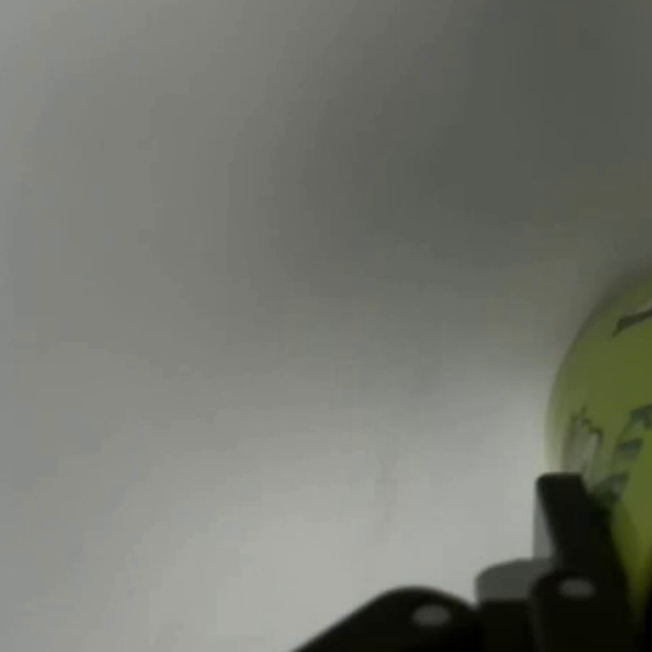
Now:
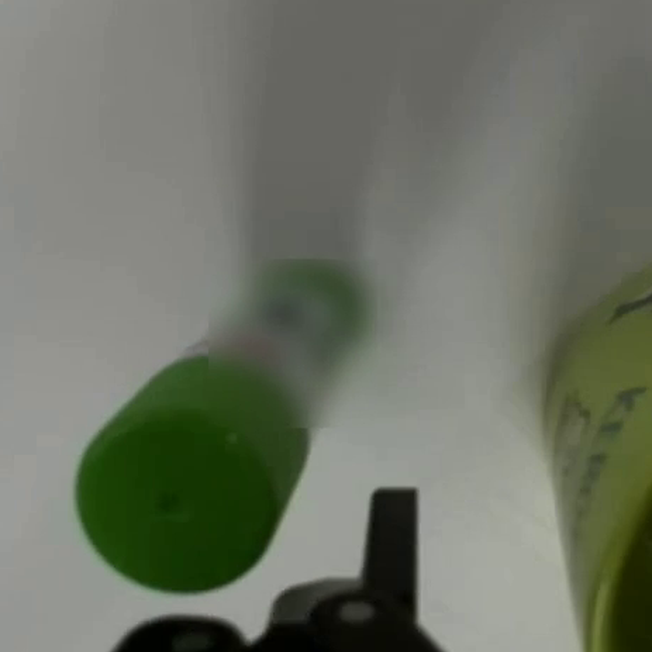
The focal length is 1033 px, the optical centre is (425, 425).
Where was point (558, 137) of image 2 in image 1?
out of view
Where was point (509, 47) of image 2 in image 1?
out of view
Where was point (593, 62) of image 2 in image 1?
out of view
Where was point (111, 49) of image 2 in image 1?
out of view
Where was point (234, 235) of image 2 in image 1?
out of view
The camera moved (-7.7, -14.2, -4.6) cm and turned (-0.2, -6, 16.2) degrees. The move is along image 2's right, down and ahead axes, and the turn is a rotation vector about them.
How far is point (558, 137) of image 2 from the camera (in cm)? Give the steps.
Same point in image 1: out of view, so can't triangulate
Depth by eye ≈ 20.7 cm
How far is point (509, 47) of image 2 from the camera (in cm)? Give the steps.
Same point in image 1: out of view, so can't triangulate
Depth by eye ≈ 20.2 cm
